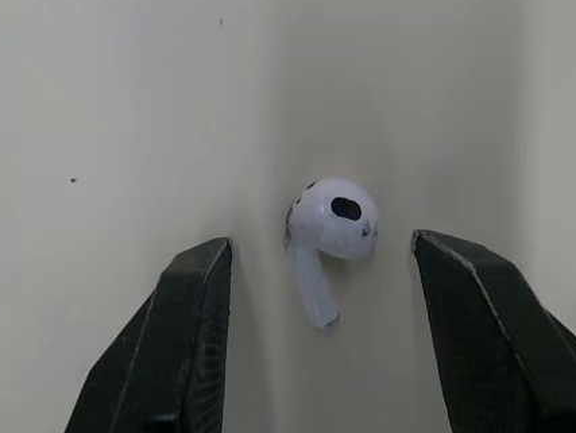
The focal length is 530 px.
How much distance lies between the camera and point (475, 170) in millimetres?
104

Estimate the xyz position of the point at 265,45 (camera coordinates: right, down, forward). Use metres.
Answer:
(-0.004, -0.032, 0.098)

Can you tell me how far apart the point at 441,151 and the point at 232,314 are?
0.052 meters

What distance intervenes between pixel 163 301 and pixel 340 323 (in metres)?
0.044

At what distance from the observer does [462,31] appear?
3.94 inches

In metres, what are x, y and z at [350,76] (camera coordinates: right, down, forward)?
(0.012, -0.027, 0.100)

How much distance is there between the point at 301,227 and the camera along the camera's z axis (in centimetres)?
9.9

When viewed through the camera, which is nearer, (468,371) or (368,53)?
(468,371)

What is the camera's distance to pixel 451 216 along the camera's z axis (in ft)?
0.343

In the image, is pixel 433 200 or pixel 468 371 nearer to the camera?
pixel 468 371

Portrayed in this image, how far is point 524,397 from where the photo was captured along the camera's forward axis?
0.202 ft

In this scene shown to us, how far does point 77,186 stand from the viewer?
0.101 metres

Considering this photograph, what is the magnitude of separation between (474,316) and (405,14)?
0.058m

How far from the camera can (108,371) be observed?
2.56 inches

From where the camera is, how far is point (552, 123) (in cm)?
10.3

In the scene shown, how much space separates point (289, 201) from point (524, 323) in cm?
4.9

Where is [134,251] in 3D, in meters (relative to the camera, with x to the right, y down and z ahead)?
(-0.030, 0.007, 0.103)

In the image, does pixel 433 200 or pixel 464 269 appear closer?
pixel 464 269

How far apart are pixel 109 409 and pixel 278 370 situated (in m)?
0.050

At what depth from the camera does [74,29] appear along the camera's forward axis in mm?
96

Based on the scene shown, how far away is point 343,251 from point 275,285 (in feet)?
0.050
